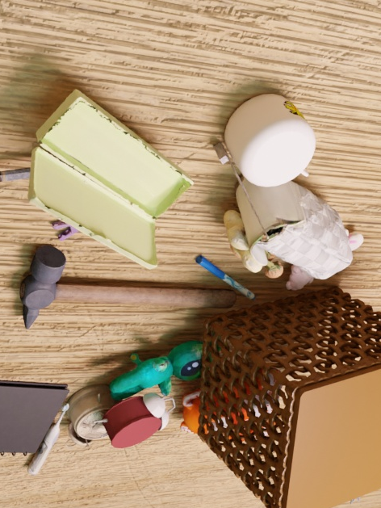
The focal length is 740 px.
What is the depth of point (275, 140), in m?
0.839
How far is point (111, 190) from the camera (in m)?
0.762
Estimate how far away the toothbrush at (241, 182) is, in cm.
82.9
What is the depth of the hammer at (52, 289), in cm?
101.8
